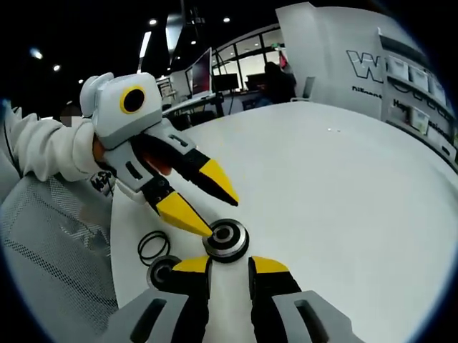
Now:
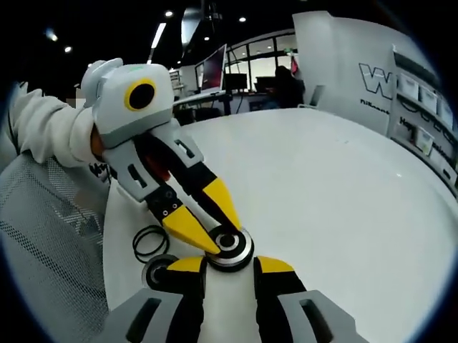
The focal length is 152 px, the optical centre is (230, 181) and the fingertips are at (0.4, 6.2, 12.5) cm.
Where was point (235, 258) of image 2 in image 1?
[231, 248]
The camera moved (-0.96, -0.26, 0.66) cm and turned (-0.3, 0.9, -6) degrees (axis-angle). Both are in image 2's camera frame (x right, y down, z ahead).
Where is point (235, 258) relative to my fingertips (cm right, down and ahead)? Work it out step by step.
Match in image 1: (231, 248)
Lens distortion: small
Without the rotation = (231, 248) rotated by (0.3, -0.9, 6) degrees = (222, 247)
Parallax in x = 222 - 235 = -13 px
Pixels from centre = 222 - 230 = -8 px
Depth = (focal length * move right - pixels from centre * move ahead) / parallax = (152 * (-0.96) - (-8) * 0.66) / (-13) = (-145.92 - (-5.28)) / (-13) = -140.64 / (-13) = 10.8 cm
Right of the camera ≈ 0.4 cm
Down from the camera ≈ 6.0 cm
Offset = (right, down, depth) - fingertips = (0.4, 6.0, 10.8) - (0.4, 6.2, 12.5) = (0.0, -0.2, -1.7) cm
Between the fingers? yes
